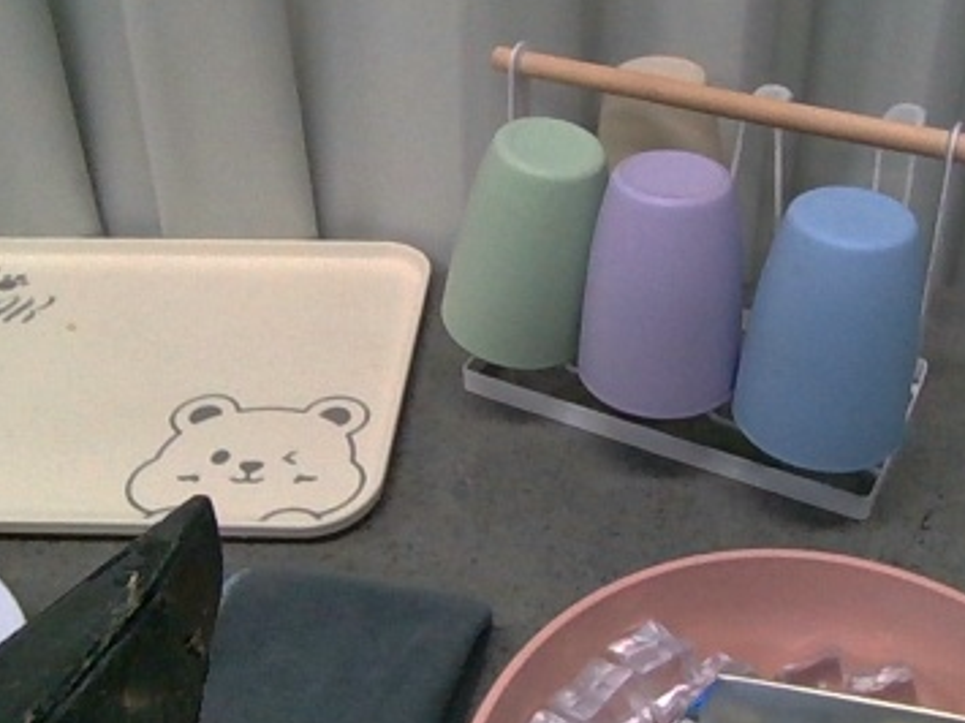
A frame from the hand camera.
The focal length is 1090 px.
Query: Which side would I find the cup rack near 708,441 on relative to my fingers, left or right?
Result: right
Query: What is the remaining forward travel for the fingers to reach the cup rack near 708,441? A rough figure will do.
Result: about 0.35 meters
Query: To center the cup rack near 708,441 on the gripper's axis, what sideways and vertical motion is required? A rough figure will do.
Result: right: 0.07 meters, then down: 0.27 meters
